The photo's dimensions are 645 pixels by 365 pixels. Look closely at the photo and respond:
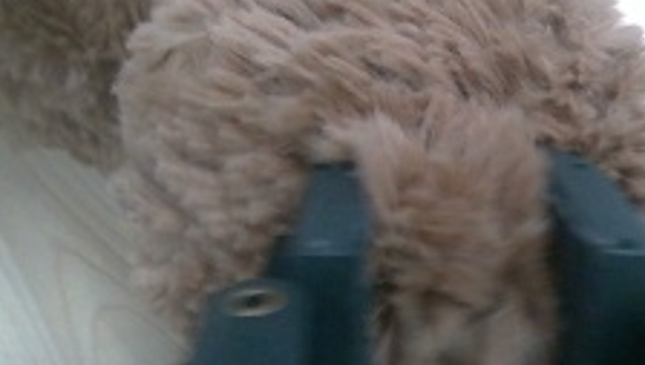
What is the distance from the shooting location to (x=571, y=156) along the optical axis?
91 mm

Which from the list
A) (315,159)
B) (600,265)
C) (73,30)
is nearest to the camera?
(600,265)

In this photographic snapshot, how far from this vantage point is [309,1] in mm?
101

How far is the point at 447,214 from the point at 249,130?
3.3 cm

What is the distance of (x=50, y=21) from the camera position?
0.171 metres

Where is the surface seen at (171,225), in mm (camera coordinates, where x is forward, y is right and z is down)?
(108, -25, 7)

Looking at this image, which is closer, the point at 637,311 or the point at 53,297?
the point at 637,311

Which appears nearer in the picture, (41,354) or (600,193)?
(600,193)

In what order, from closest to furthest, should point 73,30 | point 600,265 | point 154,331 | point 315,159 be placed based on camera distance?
point 600,265, point 315,159, point 73,30, point 154,331

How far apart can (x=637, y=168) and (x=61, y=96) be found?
0.148m

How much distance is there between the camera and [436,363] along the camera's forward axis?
8.9 centimetres

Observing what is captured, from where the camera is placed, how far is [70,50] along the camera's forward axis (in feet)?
0.567

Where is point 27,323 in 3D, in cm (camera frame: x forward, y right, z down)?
(20.7, -9.1, 4.4)

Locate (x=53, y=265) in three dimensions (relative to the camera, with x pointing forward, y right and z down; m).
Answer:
(0.216, -0.087, 0.027)

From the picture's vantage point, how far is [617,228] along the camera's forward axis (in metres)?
0.075

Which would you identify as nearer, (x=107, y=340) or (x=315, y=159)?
(x=315, y=159)

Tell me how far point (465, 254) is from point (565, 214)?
0.015 m

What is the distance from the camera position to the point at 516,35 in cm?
9.4

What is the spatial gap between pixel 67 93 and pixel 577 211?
143 mm

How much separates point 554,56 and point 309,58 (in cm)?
3.8

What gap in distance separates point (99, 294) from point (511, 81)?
0.161 m

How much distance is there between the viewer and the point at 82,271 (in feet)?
0.702

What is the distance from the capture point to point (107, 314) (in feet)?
0.672
